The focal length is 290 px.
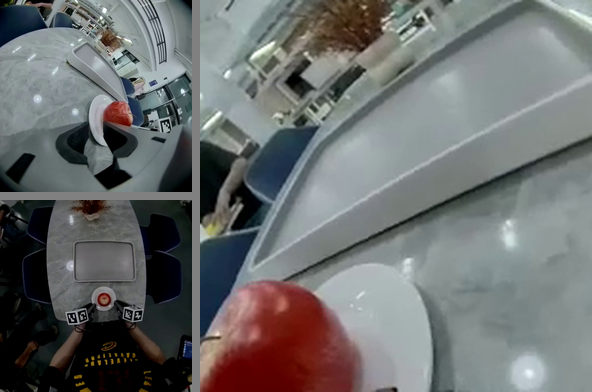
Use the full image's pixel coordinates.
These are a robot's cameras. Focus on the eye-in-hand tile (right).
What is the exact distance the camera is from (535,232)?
0.420ft

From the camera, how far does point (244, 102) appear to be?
2.84 metres

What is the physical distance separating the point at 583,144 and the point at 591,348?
0.11 metres

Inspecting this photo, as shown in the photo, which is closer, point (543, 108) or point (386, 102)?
point (543, 108)

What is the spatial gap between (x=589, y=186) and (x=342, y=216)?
16.0 centimetres

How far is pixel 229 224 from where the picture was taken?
120.2cm

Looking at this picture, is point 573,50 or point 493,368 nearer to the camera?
point 493,368

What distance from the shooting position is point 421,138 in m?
0.26

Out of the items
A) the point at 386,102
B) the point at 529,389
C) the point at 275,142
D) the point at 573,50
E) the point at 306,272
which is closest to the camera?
the point at 529,389

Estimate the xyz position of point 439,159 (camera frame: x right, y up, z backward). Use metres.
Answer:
(0.025, 0.021, -0.167)

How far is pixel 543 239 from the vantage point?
12.2cm

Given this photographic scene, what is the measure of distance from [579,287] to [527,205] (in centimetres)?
5.6

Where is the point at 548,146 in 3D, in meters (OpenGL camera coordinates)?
(0.082, 0.029, -0.147)

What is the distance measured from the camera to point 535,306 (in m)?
0.10

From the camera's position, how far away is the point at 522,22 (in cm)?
29.0

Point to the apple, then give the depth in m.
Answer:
(275,352), 0.104 m

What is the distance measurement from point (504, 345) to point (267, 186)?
0.76 metres

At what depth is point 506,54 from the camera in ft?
0.85
